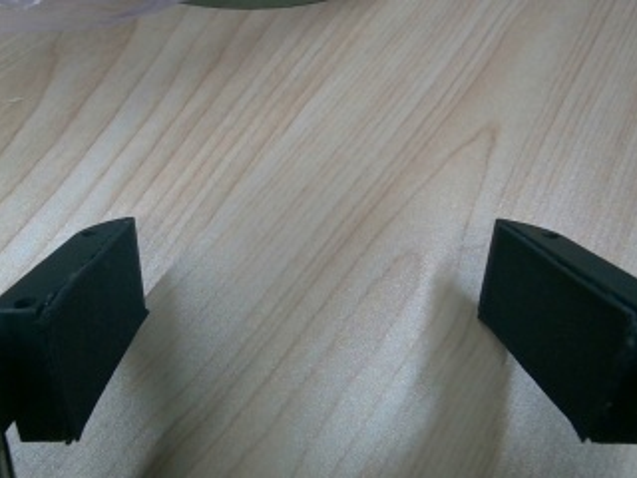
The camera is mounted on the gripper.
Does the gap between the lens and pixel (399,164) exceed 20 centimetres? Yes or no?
No
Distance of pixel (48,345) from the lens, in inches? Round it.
2 inches
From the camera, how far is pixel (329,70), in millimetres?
137 millimetres
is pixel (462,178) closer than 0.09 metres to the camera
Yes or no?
No
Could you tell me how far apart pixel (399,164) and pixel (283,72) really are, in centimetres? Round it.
5 centimetres
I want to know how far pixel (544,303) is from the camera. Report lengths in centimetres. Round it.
8 centimetres
